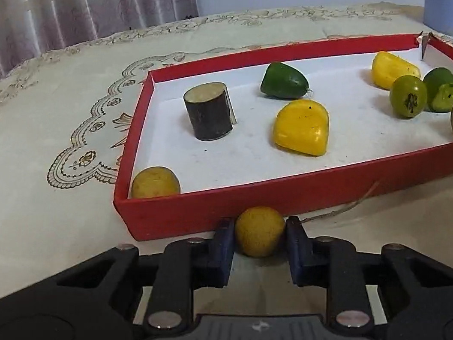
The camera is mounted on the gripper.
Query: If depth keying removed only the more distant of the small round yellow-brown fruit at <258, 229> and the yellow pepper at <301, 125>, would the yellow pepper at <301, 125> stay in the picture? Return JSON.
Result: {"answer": "no"}
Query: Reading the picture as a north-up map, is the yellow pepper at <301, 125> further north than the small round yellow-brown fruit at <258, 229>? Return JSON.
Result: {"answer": "yes"}
